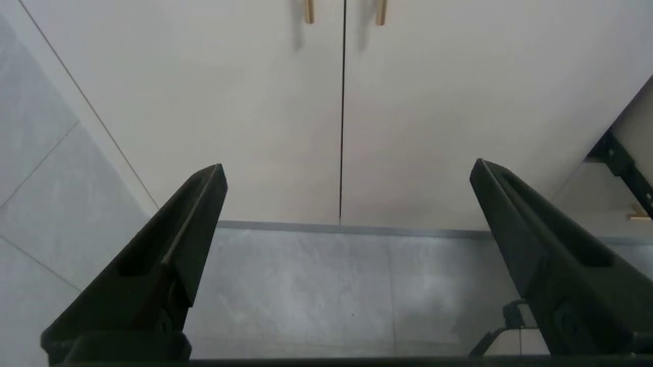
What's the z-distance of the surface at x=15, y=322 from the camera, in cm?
44.1cm
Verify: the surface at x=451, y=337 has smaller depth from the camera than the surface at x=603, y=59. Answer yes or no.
No
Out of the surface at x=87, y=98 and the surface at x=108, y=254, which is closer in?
The surface at x=87, y=98
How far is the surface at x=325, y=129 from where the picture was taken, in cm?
51.4cm
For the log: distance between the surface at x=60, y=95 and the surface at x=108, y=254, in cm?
28.2cm
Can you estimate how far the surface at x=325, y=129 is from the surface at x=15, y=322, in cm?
50.1cm
